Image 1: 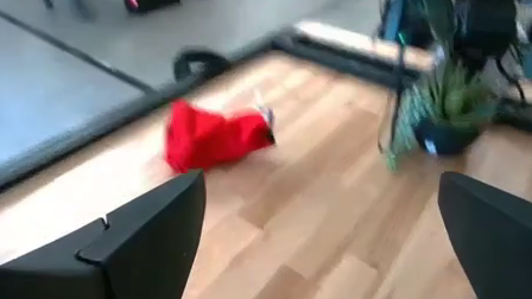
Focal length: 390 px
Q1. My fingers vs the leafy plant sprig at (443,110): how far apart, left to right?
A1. About 0.193 m to the right, I think.

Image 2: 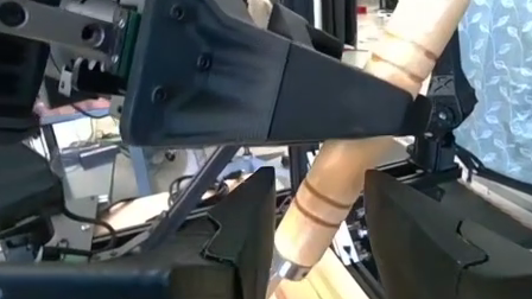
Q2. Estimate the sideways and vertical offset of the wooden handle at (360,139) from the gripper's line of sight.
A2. Jog 0.012 m to the right and 0.013 m up.

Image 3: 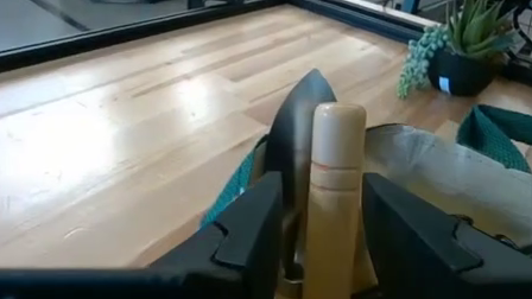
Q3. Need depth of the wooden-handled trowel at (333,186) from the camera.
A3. Approximately 0.103 m.

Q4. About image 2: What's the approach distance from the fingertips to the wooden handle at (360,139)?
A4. 0.008 m from the fingertips.

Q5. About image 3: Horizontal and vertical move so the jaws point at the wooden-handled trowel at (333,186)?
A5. Go 0.003 m to the right and 0.005 m up.

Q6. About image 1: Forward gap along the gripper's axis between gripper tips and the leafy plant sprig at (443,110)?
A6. Estimated 0.378 m.

